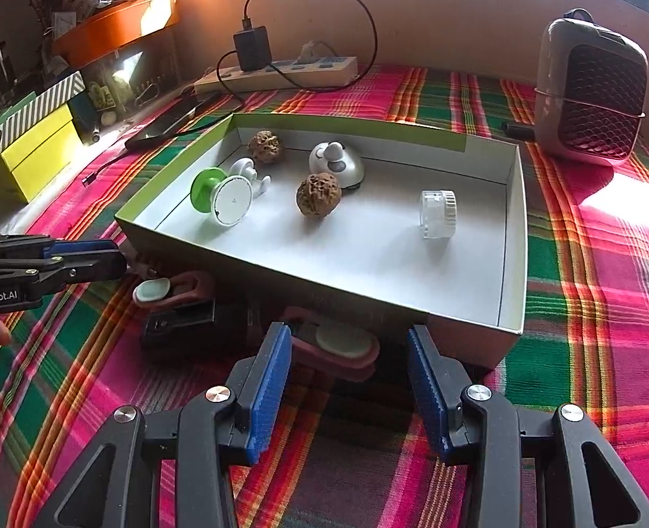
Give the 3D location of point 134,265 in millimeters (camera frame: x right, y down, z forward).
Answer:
(-130, 2, 194)

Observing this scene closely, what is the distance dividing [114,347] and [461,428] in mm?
186

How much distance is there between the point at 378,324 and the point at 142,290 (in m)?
0.13

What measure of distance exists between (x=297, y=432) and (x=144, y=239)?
14.6 cm

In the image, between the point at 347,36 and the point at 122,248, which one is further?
the point at 347,36

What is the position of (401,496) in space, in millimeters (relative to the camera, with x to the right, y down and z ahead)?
(28, 92, 101)

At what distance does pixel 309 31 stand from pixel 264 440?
56.1 cm

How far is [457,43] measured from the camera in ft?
1.21

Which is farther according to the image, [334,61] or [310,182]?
[334,61]

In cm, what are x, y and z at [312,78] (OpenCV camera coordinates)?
(-1.8, -24.4, 37.7)

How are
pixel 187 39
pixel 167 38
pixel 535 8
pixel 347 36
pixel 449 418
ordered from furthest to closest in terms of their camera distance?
pixel 187 39, pixel 167 38, pixel 347 36, pixel 535 8, pixel 449 418

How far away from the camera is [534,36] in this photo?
305 mm

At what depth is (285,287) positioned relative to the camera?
14.2cm

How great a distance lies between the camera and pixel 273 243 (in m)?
0.20

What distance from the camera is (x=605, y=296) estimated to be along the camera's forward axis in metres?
0.14

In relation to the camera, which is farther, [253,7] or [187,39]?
[187,39]

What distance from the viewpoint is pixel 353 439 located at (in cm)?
12.0

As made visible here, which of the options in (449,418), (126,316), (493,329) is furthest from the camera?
(126,316)

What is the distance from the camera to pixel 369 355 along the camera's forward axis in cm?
12.2

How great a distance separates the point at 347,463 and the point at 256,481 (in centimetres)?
3.9

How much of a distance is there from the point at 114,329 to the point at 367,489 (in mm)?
169

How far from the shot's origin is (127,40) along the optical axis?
368 mm

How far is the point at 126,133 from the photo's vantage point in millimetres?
403
